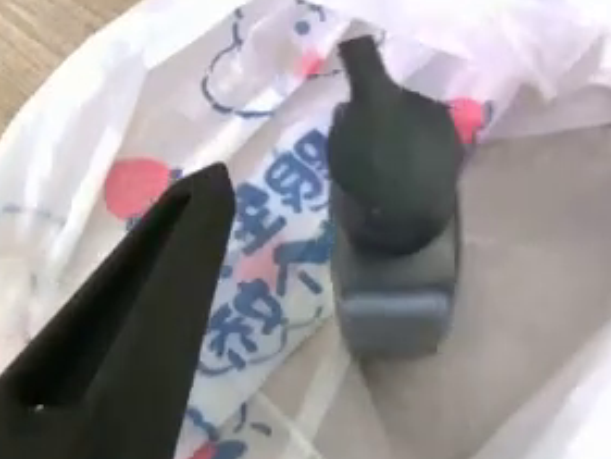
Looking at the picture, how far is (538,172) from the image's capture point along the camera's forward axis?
279 millimetres

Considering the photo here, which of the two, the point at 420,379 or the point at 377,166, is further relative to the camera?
the point at 420,379

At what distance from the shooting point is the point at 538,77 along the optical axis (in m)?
0.26

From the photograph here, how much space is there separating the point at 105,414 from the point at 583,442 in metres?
0.16

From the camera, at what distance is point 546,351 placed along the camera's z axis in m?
0.26

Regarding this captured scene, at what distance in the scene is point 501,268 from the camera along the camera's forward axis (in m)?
0.27

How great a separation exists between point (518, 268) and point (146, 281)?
0.667ft

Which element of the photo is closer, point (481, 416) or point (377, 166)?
point (377, 166)

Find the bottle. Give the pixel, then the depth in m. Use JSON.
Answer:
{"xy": [390, 201], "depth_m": 0.162}

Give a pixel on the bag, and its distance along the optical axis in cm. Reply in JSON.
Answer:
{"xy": [25, 233], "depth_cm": 28.5}

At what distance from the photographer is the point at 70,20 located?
1.104 feet

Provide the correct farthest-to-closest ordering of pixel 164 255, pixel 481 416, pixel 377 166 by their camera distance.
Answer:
pixel 481 416, pixel 377 166, pixel 164 255

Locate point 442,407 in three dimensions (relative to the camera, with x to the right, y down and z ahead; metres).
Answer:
(0.051, 0.067, 0.263)

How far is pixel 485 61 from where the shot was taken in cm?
26.3

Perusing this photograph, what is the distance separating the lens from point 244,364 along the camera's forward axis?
27.7 centimetres

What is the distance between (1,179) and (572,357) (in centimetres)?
21.9

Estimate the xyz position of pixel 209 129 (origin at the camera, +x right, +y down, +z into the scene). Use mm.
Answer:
(-36, -40, 293)

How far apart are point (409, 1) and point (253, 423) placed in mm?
163

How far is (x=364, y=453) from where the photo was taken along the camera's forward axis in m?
0.27
